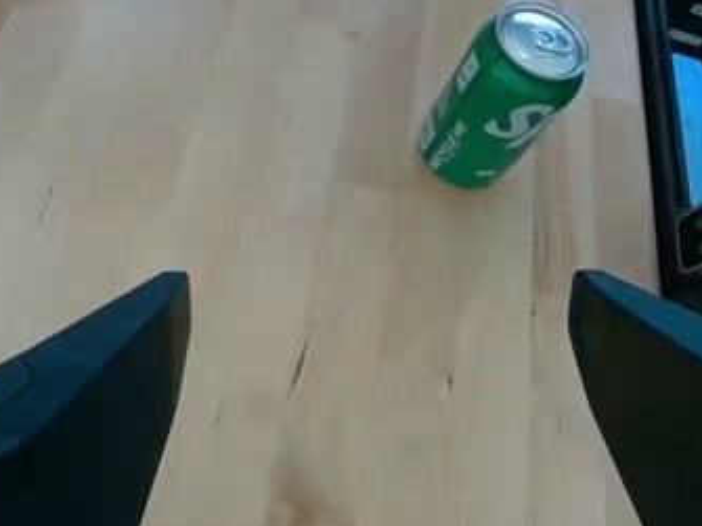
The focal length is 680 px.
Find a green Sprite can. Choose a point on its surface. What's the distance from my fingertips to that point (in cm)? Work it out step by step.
Where the fingertips would meet: pixel (373, 299), depth: about 11.0 cm
Green Sprite can: pixel (516, 82), depth: about 36.3 cm
Ahead = object depth - fingertip depth = 36.3 - 11.0 = 25.3 cm
Right of the fingertips: about 10.0 cm
Down from the fingertips: about -7.2 cm
Straight-line distance = sqrt(ahead^2 + right^2 + down^2) = sqrt(25.3^2 + 10.0^2 + (-7.2)^2) = 28.1 cm
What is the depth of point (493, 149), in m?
0.41
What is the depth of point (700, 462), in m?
0.07
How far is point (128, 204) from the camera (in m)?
0.41
